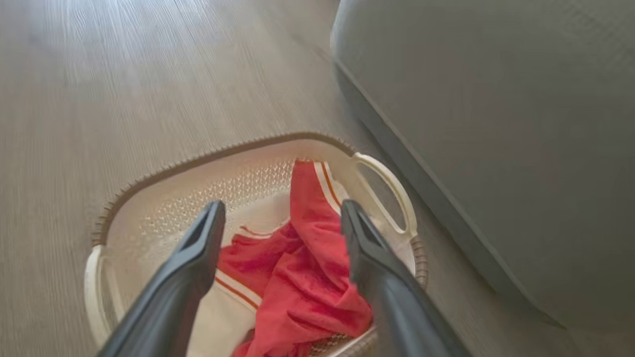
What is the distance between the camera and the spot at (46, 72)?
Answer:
507 millimeters.
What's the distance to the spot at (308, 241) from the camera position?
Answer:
Roughly 324 millimeters from the viewpoint.
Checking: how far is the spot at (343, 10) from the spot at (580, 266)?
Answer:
About 456 millimeters, straight-line.
